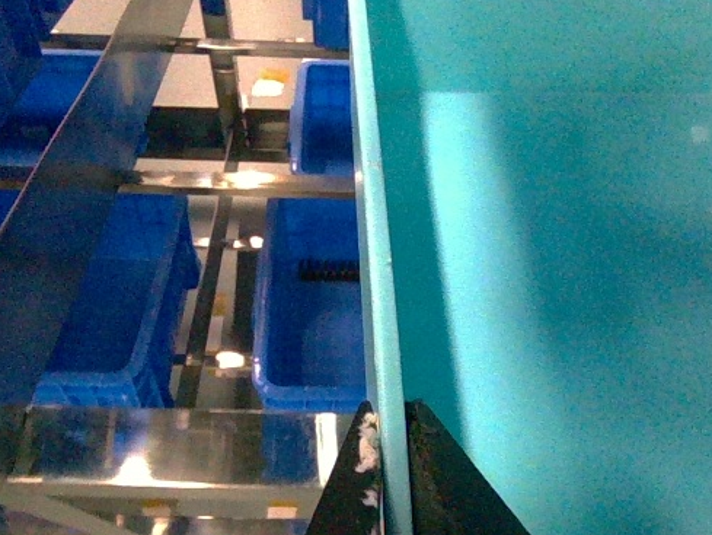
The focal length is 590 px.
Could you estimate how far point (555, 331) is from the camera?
208mm

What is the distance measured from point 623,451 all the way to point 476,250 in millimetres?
83

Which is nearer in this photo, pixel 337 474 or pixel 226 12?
pixel 337 474

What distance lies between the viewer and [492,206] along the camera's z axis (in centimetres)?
22.9

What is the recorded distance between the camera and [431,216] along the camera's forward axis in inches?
8.81

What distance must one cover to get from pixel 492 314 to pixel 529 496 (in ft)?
0.200

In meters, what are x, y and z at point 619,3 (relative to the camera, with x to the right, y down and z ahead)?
(0.098, -0.098, 0.227)

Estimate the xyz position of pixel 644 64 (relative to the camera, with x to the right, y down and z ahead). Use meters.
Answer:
(0.118, -0.083, 0.250)

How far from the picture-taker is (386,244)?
10.2 centimetres

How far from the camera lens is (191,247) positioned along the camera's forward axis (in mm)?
793

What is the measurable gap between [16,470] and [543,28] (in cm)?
29.4

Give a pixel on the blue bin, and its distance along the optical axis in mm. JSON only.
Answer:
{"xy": [587, 219], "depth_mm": 230}

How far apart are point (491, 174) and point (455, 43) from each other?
54mm

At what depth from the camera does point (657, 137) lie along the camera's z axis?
24.9cm

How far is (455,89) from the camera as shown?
25.4 cm

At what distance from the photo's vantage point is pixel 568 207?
231 millimetres

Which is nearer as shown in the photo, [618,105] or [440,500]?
[440,500]

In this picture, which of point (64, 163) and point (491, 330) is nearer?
point (491, 330)
